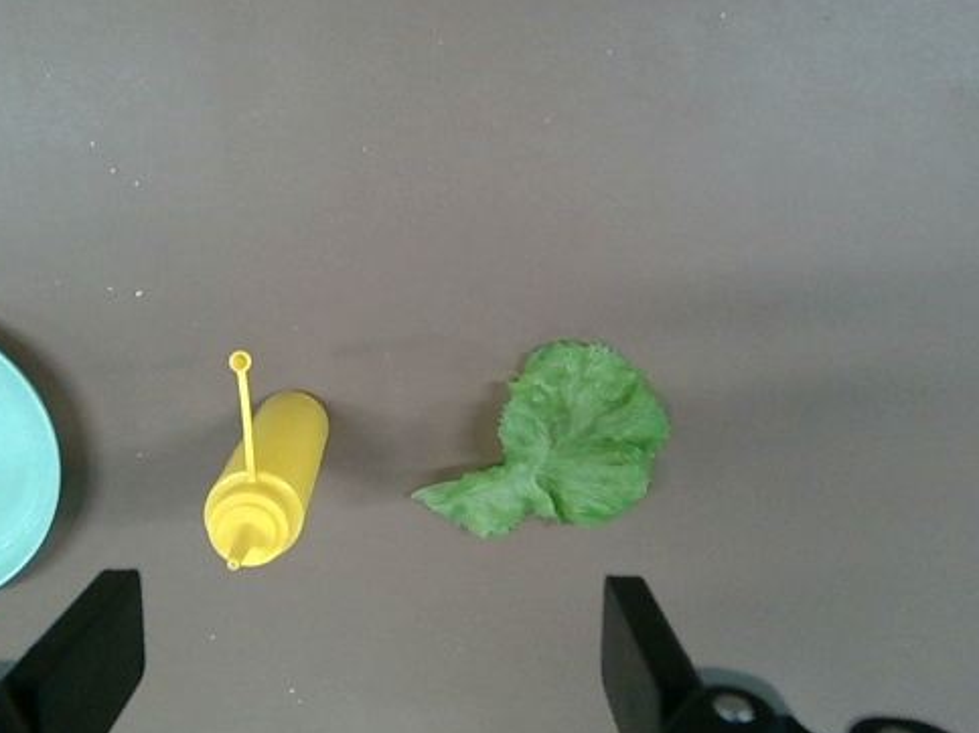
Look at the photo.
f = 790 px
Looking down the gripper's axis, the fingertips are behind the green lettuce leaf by 34.0 cm.
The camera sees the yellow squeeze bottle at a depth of 36.4 cm.
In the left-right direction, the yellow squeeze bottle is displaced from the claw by 7.0 cm left.
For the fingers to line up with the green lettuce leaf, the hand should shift 11.1 cm right.
